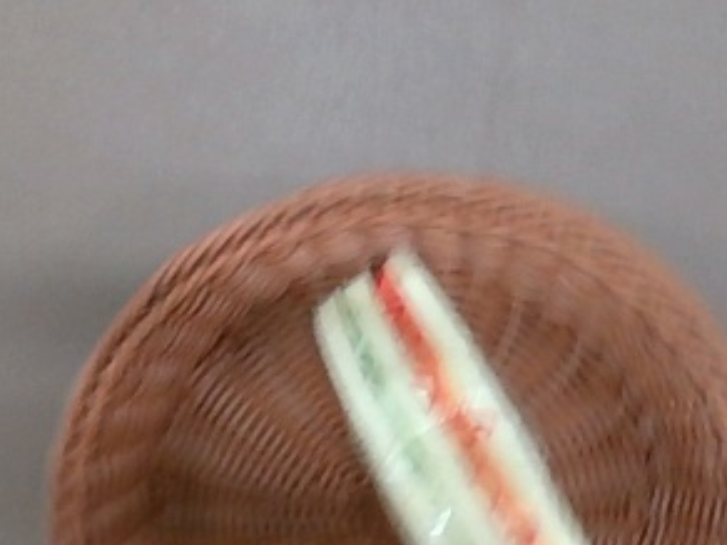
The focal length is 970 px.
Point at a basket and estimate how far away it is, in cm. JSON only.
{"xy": [190, 543], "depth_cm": 44.2}
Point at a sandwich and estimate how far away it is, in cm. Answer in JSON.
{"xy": [449, 444], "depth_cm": 34.2}
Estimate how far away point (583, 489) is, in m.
0.43
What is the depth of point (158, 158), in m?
0.41
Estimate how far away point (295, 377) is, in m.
0.42
